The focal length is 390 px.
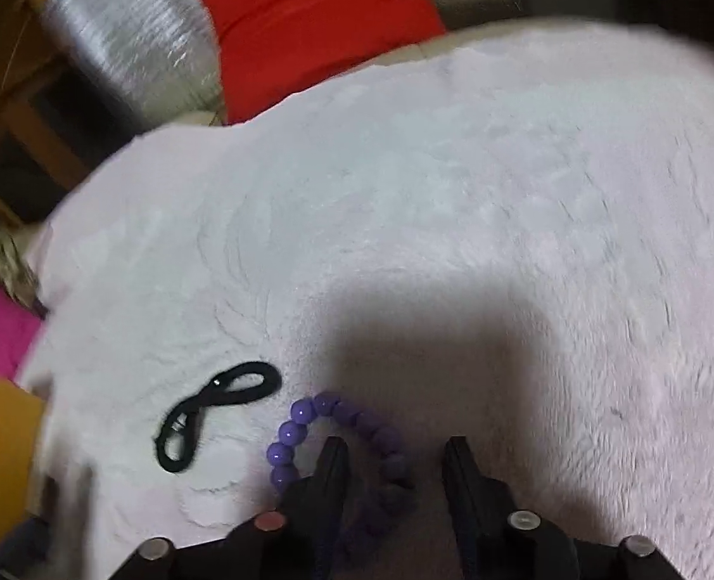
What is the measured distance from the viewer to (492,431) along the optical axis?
0.110 metres

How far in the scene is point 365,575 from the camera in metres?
0.096

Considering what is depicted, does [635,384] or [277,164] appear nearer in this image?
[635,384]

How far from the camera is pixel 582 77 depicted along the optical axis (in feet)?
0.687

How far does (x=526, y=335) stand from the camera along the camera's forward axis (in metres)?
0.124

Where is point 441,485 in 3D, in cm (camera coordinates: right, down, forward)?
(2.5, 5.9, 10.6)

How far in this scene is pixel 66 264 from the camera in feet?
1.782

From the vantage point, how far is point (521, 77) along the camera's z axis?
23.5 centimetres

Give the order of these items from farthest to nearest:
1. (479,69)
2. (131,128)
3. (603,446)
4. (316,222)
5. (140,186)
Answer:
(131,128)
(140,186)
(479,69)
(316,222)
(603,446)

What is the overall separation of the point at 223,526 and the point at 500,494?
109 mm

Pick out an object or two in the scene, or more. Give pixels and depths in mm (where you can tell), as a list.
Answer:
- metal clasp (216,382): 171 mm
- purple bead bracelet (315,438)

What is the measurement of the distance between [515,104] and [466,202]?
100 millimetres

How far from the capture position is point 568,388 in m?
0.106

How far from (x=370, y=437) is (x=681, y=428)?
0.338 feet

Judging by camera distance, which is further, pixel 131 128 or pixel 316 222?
pixel 131 128

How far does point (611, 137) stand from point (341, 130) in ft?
0.644

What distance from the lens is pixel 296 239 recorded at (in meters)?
0.216

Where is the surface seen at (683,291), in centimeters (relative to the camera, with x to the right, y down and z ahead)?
(11.6, -0.4, 10.4)
